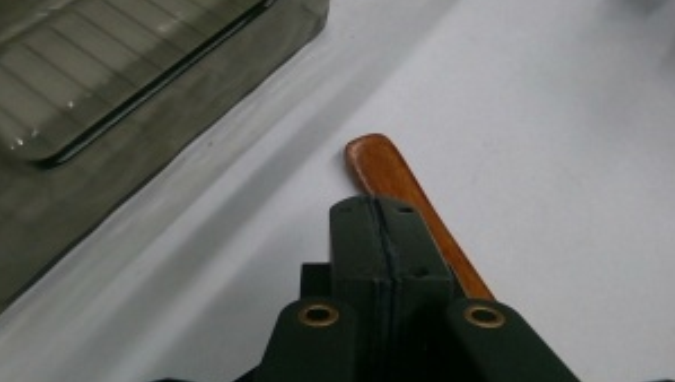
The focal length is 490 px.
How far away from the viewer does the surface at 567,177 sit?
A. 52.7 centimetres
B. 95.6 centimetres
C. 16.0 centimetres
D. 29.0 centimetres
C
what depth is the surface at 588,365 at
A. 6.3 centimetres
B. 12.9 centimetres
B
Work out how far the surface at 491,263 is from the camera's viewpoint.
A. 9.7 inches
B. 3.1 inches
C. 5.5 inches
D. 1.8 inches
C
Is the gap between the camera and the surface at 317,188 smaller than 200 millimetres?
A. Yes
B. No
A
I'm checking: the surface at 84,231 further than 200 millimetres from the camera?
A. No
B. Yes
A
